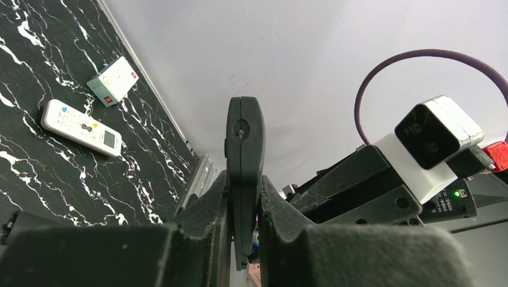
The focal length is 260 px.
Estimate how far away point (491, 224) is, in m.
2.587
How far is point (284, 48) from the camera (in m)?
0.663
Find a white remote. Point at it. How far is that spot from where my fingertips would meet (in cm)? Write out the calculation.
Where the fingertips would meet: pixel (245, 176), depth ≈ 14.9 cm
White remote: pixel (64, 121), depth ≈ 37.8 cm
Forward = object depth − fingertip depth = 37.8 − 14.9 = 22.9 cm
Right of the fingertips ≈ -27.0 cm
Down from the fingertips ≈ -5.5 cm
Distance = √(forward² + right² + down²) = √(22.9² + (-27.0)² + (-5.5)²) = 35.8 cm
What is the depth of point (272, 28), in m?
0.642
